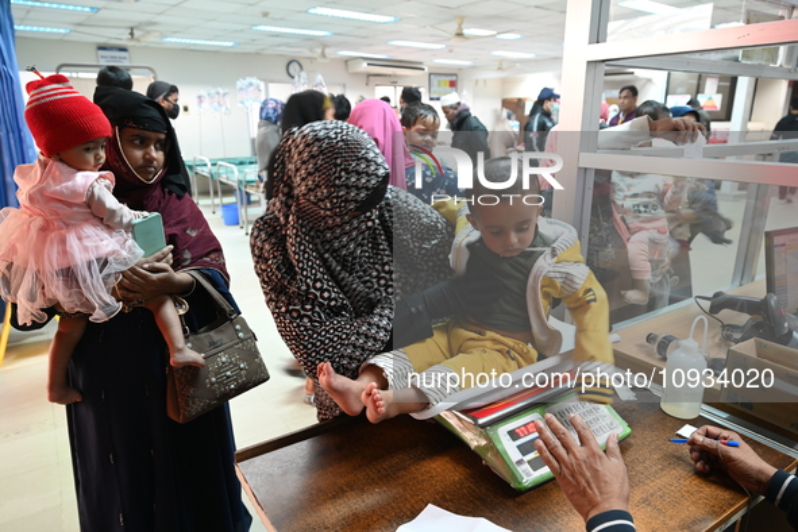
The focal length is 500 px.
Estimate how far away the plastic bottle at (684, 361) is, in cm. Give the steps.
Edge pixels: (698, 315), (683, 419)
Physical size ≈ 23.8 cm
Size in the image = √((698 - 683)² + (419 - 315)²) = 105 px
Distance = focal length × physical size / size in the image = 500 × 23.8 / 105 = 113.3 cm
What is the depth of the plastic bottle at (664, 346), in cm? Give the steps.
Edge pixels: (650, 332), (671, 352)
Physical size ≈ 8.0 cm
Size in the image = √((671 - 650)² + (352 - 332)²) = 29 px
Distance = focal length × physical size / size in the image = 500 × 8.0 / 29 = 137.9 cm
